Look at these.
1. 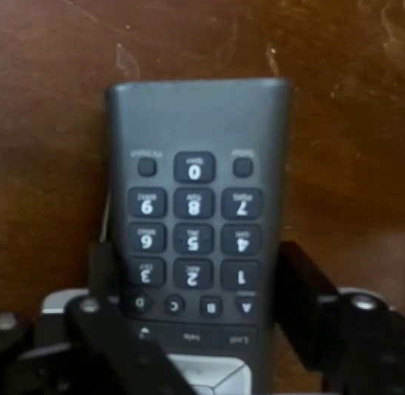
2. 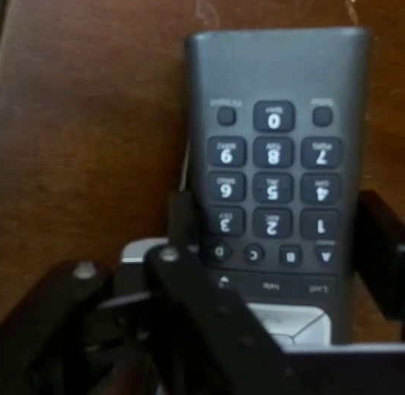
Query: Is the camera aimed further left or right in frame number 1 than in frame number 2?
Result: right
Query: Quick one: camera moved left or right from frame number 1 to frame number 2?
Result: left
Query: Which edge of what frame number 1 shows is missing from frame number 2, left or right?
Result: right
